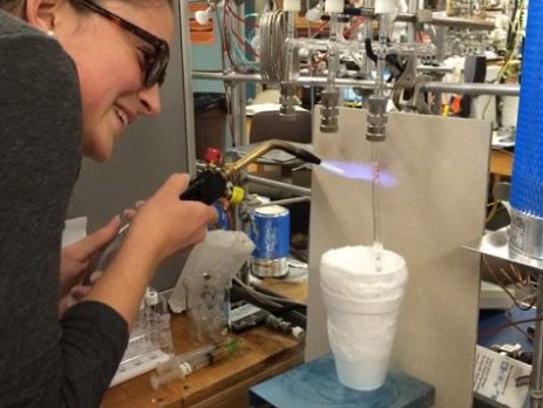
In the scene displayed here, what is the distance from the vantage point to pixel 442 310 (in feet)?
3.35

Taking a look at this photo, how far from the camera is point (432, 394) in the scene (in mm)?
1022

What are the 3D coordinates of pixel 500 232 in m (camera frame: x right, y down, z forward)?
(0.37, 0.05, 0.96)

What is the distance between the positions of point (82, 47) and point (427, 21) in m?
0.72

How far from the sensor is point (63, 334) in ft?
1.92

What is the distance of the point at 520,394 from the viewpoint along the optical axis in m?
1.11

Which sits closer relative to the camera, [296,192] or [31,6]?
[31,6]

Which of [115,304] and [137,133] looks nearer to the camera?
[115,304]

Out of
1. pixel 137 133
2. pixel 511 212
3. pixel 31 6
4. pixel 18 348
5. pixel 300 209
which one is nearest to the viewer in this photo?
pixel 18 348

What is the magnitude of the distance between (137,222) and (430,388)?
61cm

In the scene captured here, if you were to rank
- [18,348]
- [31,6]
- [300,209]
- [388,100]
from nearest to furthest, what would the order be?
[18,348] → [31,6] → [388,100] → [300,209]

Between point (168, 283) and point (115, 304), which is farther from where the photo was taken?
point (168, 283)

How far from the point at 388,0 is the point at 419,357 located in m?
0.62

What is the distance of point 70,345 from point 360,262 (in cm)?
52

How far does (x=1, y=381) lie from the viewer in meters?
0.48

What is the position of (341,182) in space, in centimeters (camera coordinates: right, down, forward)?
(14, -4, 115)

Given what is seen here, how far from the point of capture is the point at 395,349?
110 centimetres

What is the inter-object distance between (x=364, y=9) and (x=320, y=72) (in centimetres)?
47

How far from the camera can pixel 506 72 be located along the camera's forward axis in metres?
1.68

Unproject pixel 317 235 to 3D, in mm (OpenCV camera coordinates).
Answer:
(95, 65, 1225)

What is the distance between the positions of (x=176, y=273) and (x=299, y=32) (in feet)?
2.59

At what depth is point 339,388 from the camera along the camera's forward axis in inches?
38.5

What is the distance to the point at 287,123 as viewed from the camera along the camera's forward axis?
7.59 feet
